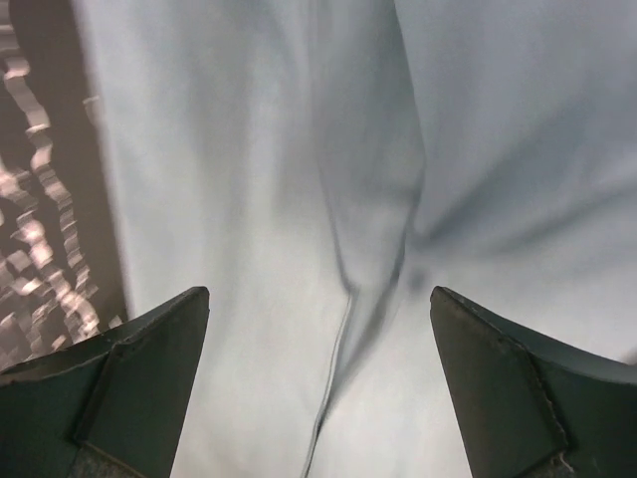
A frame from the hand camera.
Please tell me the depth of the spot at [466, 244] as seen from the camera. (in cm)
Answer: approx. 16.3 cm
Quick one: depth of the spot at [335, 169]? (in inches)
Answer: approx. 6.3 in
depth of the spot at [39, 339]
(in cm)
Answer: approx. 28.2 cm
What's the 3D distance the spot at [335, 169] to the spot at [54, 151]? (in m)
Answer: approx. 0.147 m
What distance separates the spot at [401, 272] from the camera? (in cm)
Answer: approx. 17.5 cm
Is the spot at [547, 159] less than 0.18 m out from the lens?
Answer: yes
